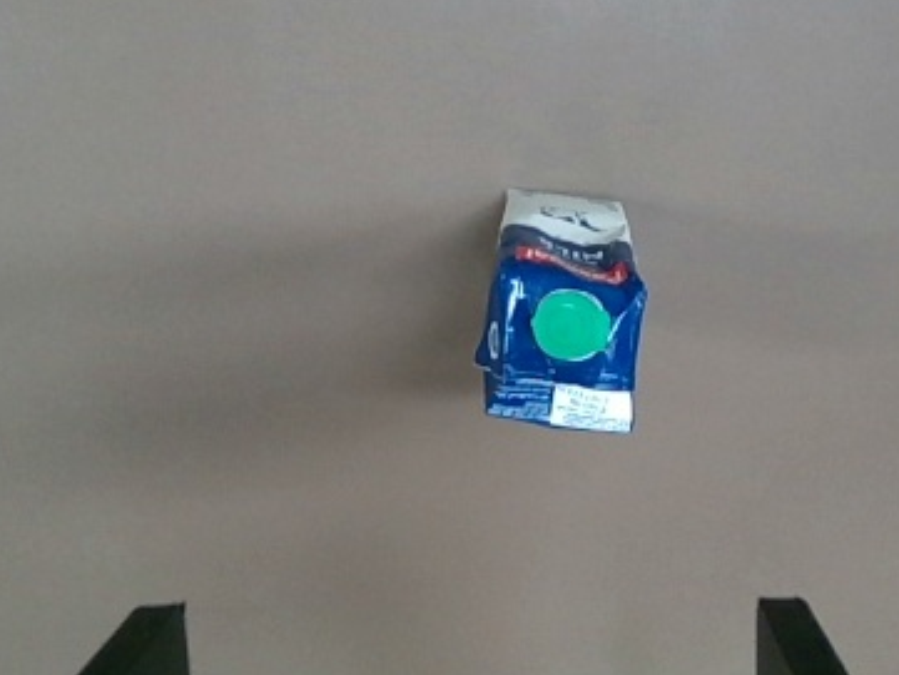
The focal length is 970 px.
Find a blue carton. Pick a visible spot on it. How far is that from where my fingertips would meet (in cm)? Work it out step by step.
Where the fingertips would meet: at (472, 616), depth ≈ 16.4 cm
Blue carton: at (561, 337), depth ≈ 43.5 cm
Ahead = object depth - fingertip depth = 43.5 - 16.4 = 27.1 cm
Right of the fingertips ≈ 2.2 cm
Down from the fingertips ≈ -2.7 cm
Straight-line distance = sqrt(ahead^2 + right^2 + down^2) = sqrt(27.1^2 + 2.2^2 + (-2.7)^2) = 27.3 cm
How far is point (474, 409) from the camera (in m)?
0.658
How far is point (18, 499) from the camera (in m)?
0.662
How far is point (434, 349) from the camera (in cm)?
64.9
